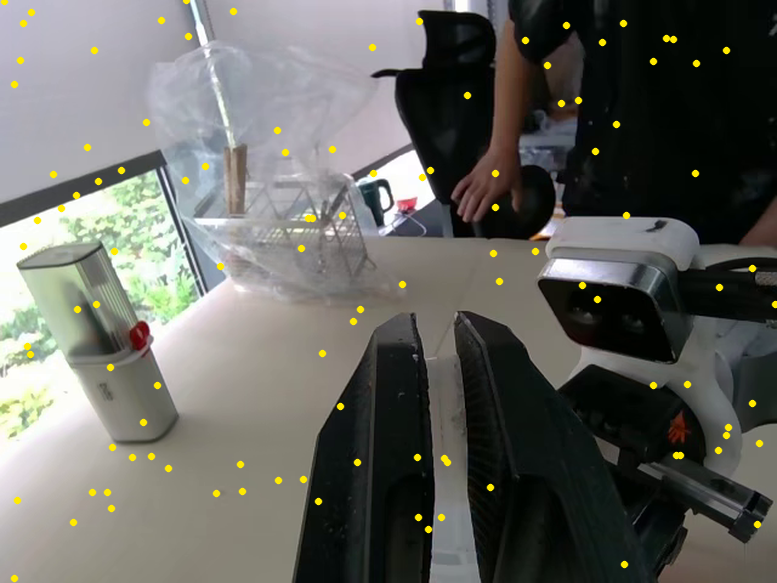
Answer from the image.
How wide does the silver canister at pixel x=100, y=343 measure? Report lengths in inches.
2.9 inches
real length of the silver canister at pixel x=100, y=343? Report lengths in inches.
7.8 inches
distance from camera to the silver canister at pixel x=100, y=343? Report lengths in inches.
16.6 inches
